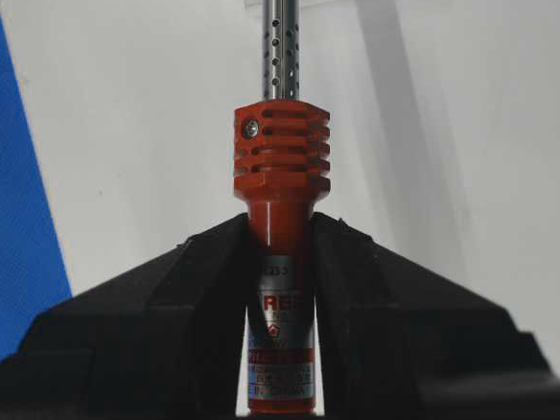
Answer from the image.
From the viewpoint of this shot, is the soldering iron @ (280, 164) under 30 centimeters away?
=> yes
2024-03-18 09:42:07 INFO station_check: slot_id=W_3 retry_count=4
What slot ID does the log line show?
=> W_3
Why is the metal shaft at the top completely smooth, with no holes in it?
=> The metal shaft isn't smooth; it has rows of small holes in it.
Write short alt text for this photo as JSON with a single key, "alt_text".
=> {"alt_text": "Red-handled tool with a perforated metal shaft between two dark gripper fingers over a white surface"}
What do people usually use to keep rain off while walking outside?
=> An umbrella
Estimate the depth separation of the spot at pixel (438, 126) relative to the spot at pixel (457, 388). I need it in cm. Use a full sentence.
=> The spot at pixel (438, 126) sits deeper in the scene than the spot at pixel (457, 388), by 15.2 centimeters.
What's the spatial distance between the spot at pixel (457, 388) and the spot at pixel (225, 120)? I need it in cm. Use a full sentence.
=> In the real scene, the spot at pixel (457, 388) and the spot at pixel (225, 120) are separated by 16.8 centimeters, point to point.
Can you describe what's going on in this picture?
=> A tool that looks like a soldering iron, with a red handle and a perforated metal shaft, is between two dark gripper fingers. Behind it is a mostly white surface, with a strip of blue along the left edge.
